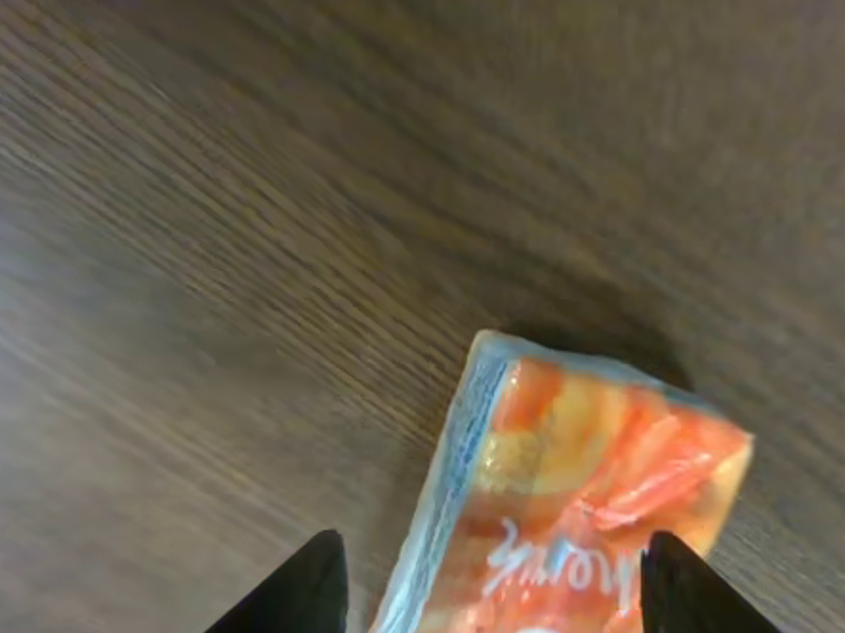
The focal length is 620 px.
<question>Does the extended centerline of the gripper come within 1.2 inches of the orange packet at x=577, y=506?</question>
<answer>Yes.</answer>
